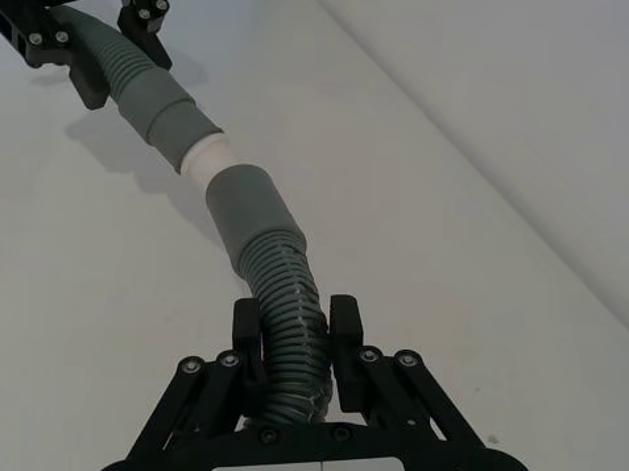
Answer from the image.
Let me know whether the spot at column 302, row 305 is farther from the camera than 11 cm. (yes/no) Yes.
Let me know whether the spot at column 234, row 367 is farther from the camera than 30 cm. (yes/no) No.
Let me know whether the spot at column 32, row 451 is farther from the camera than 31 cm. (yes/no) No.
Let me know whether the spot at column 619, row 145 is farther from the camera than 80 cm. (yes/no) No.
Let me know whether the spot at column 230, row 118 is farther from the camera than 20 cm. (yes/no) Yes.
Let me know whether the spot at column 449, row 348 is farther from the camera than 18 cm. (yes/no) Yes.
